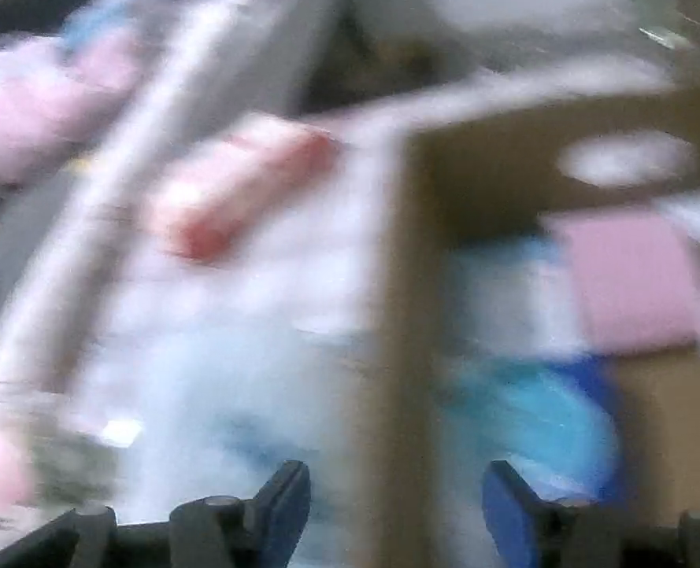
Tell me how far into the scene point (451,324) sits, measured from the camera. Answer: The depth is 0.314 metres.
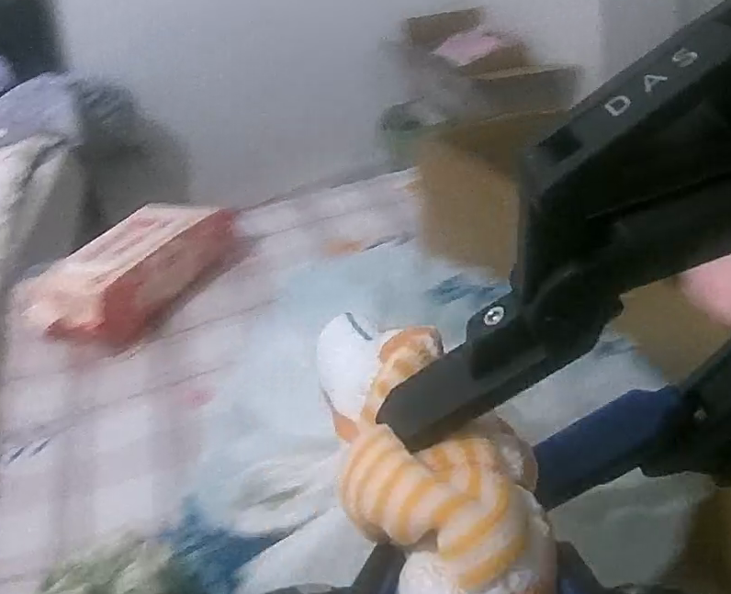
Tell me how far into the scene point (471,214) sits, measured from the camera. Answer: The depth is 0.401 metres.
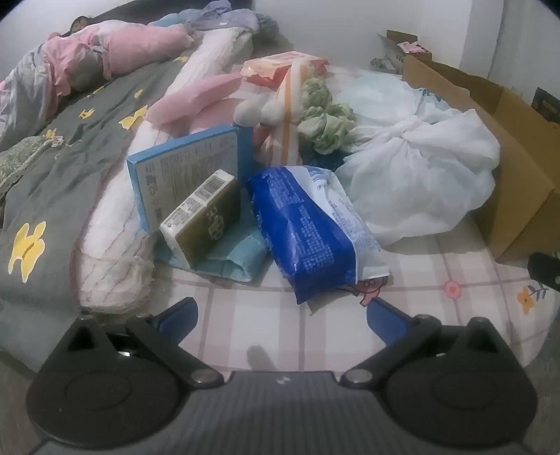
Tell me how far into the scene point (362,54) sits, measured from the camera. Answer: The depth is 1.592 metres.
